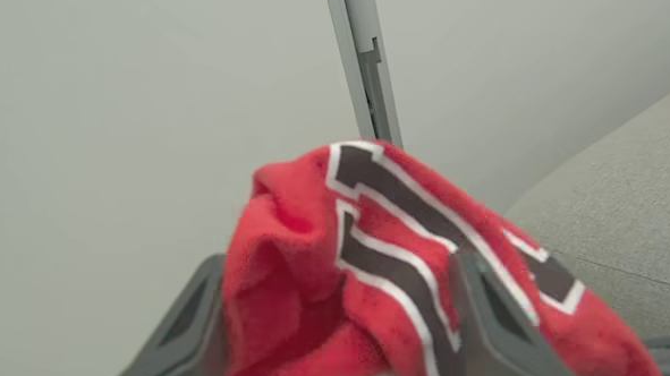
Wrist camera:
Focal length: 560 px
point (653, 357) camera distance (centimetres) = 10.5
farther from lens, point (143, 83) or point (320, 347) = point (143, 83)
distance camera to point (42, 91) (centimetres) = 53.1
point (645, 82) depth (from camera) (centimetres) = 120.7
